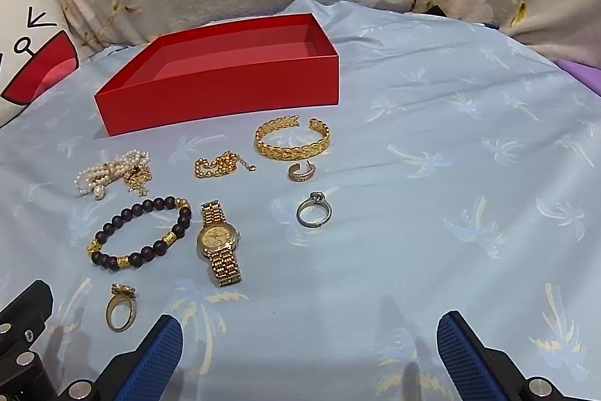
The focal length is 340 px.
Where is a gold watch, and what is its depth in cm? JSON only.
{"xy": [218, 243], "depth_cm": 17.7}
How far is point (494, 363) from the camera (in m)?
0.078
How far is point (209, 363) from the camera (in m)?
0.134
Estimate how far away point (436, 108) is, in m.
0.297
